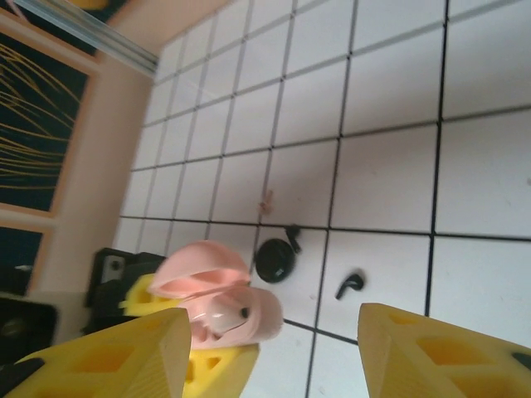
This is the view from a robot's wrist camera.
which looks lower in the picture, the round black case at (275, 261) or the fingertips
The fingertips are lower in the picture.

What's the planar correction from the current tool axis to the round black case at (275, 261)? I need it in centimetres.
Go 0.8 centimetres right and 13.9 centimetres down.

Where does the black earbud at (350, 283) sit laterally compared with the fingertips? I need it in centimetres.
7.5 centimetres right or so.

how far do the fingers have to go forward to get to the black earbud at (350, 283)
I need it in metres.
It's 0.166 metres.

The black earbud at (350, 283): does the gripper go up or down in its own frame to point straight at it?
Go down.

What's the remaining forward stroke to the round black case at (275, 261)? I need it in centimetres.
About 21.6 centimetres along the axis.

